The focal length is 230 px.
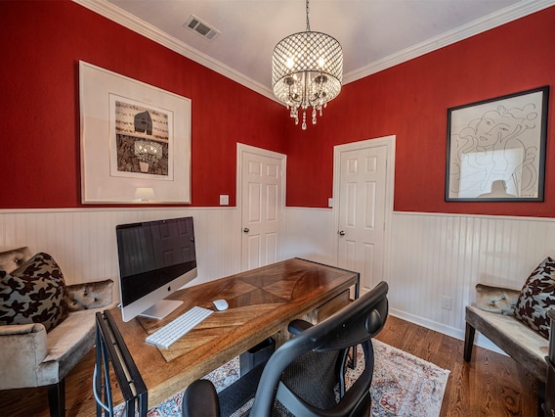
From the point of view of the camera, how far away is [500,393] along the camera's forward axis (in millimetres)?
1480

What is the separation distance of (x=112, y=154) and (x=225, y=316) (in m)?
1.89

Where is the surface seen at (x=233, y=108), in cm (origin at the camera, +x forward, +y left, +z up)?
(306, 58, 133)

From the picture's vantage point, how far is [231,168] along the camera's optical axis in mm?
3071

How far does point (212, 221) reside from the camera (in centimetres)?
290

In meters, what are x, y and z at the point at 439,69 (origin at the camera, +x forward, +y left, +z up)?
(2.26, -1.67, 1.43)

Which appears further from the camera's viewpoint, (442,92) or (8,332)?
(442,92)

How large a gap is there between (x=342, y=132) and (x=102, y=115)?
262 centimetres

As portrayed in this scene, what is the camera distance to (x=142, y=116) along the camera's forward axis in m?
2.28

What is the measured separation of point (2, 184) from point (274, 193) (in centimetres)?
272

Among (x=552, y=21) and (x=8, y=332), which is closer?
(x=8, y=332)

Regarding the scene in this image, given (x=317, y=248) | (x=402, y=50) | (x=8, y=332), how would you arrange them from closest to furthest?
(x=8, y=332) < (x=402, y=50) < (x=317, y=248)

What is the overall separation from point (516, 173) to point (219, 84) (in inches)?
126

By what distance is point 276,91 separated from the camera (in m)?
1.77

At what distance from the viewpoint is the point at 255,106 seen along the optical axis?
331 cm

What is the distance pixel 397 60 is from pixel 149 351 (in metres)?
3.30

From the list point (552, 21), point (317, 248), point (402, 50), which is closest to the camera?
point (552, 21)

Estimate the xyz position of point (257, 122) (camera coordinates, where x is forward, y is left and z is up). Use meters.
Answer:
(3.35, 0.28, 1.25)

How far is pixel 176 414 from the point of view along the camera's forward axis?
1409 millimetres

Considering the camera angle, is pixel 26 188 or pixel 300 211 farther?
pixel 300 211

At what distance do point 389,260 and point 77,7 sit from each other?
3785 mm

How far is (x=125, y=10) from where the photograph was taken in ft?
6.91

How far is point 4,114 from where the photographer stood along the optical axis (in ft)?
5.64
